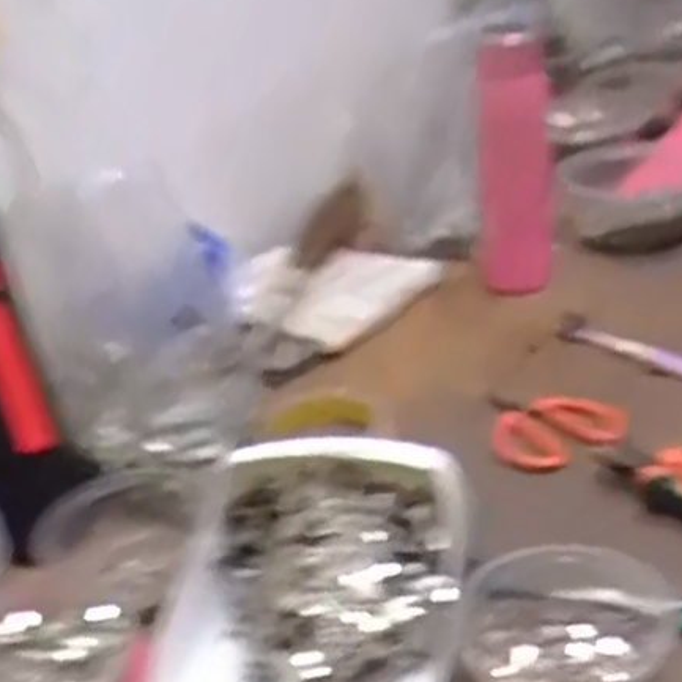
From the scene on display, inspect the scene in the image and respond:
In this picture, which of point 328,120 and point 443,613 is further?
point 328,120

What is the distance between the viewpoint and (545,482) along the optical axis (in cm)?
72.6

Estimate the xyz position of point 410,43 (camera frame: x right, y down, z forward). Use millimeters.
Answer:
(59, -250, 966)

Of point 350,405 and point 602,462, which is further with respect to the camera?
point 350,405

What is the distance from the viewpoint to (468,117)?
99.2 centimetres

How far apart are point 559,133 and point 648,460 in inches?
26.29

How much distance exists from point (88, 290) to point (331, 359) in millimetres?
235

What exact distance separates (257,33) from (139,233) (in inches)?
16.05

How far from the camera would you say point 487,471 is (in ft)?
2.429

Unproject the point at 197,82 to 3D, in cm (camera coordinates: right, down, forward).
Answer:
(-13.9, -25.0, 111.4)

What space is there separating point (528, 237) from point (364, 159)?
178mm

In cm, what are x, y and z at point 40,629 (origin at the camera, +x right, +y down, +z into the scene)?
(-15.7, 15.0, 57.8)

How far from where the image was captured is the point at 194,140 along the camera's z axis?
1.192m

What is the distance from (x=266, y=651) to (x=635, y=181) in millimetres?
778

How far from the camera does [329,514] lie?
0.625m

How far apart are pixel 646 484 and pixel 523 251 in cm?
40.8

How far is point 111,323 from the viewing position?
0.758 m

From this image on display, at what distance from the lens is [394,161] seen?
3.543ft

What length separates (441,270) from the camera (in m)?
1.037

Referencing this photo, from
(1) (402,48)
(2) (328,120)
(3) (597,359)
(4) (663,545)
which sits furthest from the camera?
(2) (328,120)

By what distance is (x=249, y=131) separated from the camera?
3.788 feet

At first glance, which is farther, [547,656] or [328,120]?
[328,120]

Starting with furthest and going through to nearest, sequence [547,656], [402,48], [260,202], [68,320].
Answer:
[260,202] > [402,48] > [68,320] > [547,656]
